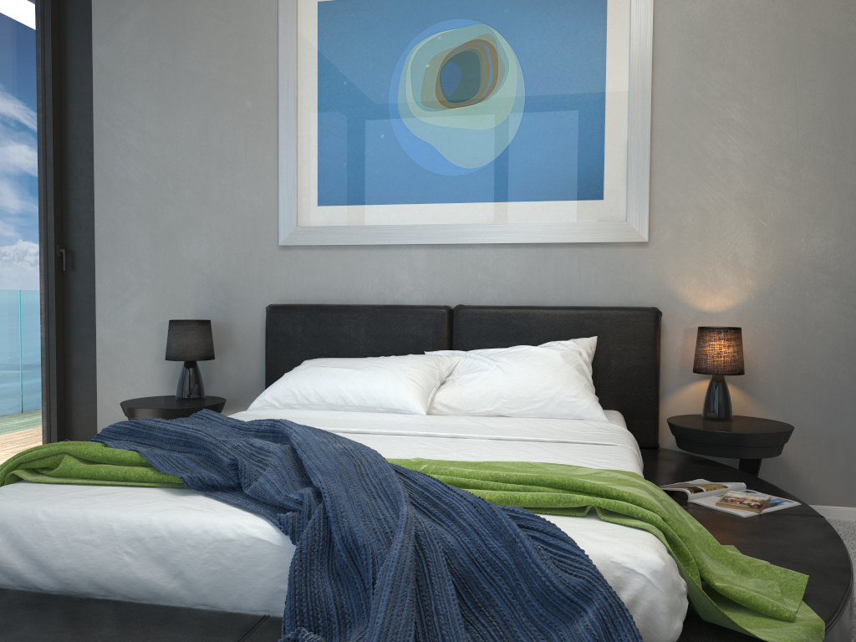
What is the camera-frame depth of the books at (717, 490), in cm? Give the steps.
Edges: (660, 487), (800, 505)
Real span parallel to the image plane: about 47.8 cm
Span in pixels = sqrt((800 - 660)^2 + (505 - 487)^2) = 141 px
Focal length: about 740 px
Depth = focal length * real span / span in pixels = 740 * 47.8 / 141 = 250.9 cm
